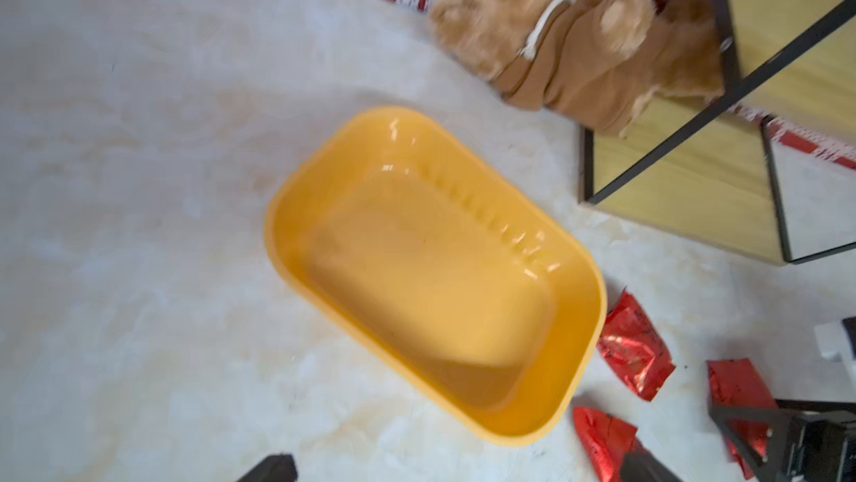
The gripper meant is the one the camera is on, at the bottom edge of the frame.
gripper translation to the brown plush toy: 11 centimeters right, then 11 centimeters up, then 29 centimeters forward
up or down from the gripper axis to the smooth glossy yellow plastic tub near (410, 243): down
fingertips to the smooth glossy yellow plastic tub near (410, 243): 24 centimeters
